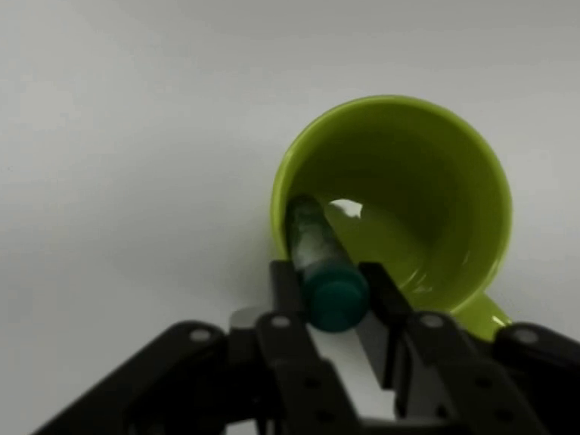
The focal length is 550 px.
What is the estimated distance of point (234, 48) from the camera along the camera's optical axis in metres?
0.306

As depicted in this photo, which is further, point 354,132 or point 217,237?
point 217,237

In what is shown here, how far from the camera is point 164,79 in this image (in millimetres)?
302

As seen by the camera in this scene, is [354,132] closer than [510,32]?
Yes

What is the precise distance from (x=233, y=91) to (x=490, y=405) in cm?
23.9

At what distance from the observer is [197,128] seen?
30.0 cm

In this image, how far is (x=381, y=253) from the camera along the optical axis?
10.66 inches

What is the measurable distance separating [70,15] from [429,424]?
11.60 inches

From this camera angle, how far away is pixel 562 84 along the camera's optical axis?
30.8 centimetres

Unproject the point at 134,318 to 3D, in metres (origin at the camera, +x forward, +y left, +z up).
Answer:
(0.286, 0.083, -0.054)

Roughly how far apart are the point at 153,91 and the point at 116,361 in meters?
0.148

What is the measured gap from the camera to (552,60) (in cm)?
30.9

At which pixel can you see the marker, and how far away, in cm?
(318,256), 16.0 cm

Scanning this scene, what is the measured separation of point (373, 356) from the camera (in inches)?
6.18

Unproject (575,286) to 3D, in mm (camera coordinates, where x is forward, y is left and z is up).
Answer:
(296, -143, -35)

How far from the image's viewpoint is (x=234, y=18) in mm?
307

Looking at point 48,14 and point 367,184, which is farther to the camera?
point 48,14

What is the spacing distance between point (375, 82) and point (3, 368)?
0.251 m
